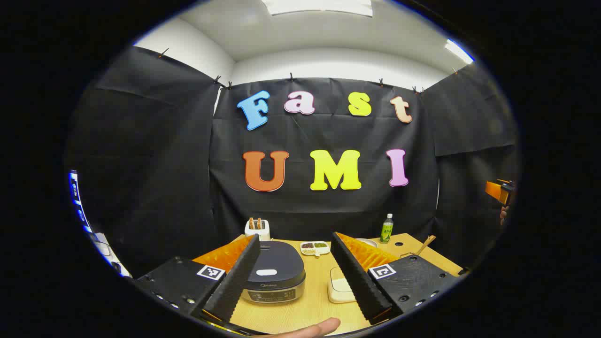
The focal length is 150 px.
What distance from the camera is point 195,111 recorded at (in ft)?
2.59

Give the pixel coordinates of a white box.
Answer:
(340,288)

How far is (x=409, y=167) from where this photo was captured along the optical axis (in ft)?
2.81

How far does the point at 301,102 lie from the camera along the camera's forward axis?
39.99 inches

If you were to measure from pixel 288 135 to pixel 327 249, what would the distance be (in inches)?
32.48

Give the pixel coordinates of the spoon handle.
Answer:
(425, 245)

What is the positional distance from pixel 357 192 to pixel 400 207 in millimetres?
360

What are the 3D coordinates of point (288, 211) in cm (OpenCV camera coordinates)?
(-6.1, 30.1, 91.4)

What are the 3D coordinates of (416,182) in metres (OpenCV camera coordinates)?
(0.840, 0.107, 0.825)

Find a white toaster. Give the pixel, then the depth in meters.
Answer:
[257, 228], 0.690 meters

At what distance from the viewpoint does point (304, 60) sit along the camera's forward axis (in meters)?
1.14

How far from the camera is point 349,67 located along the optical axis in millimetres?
1053

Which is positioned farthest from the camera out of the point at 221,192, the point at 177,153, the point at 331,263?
the point at 221,192

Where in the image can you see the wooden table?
(314, 305)

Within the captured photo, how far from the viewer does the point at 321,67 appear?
1.09 meters

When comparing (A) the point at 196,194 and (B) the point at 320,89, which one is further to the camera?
(B) the point at 320,89

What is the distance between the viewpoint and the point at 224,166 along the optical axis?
3.129ft

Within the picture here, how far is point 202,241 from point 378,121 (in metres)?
1.58

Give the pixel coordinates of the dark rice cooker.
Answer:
[274,272]

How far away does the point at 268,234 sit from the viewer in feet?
2.13

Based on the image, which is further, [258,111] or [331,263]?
[258,111]

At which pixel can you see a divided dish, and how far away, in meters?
(314, 247), 0.694 meters

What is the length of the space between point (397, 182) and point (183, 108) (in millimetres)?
1553
